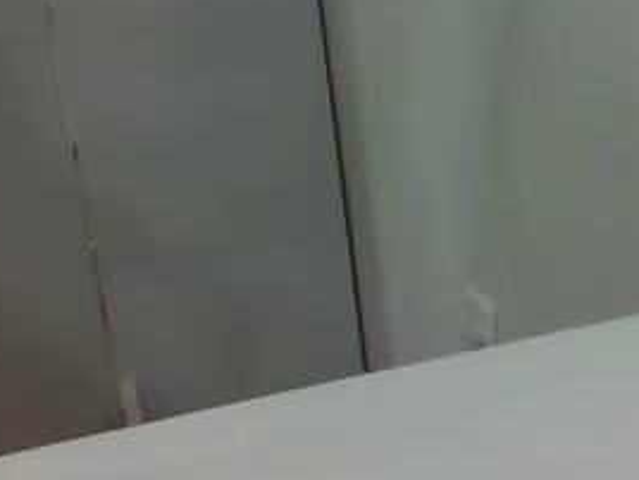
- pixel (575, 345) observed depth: 30.9 inches
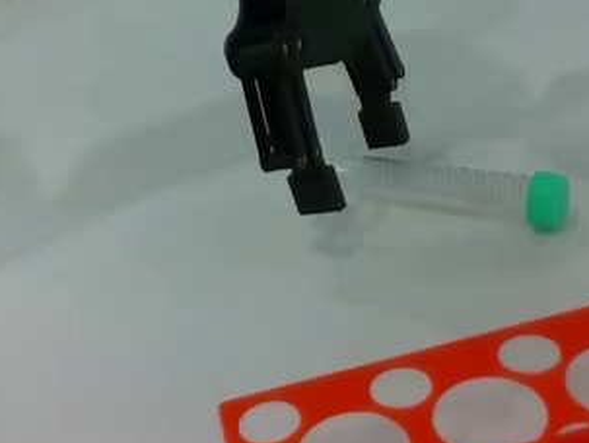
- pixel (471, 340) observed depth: 13.4 inches
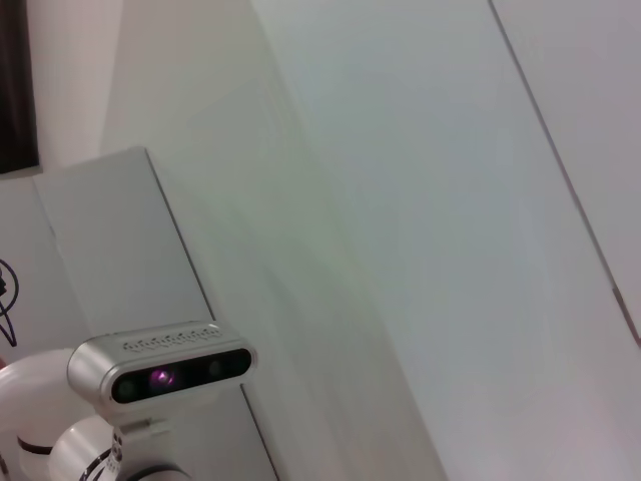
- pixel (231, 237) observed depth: 59.1 inches
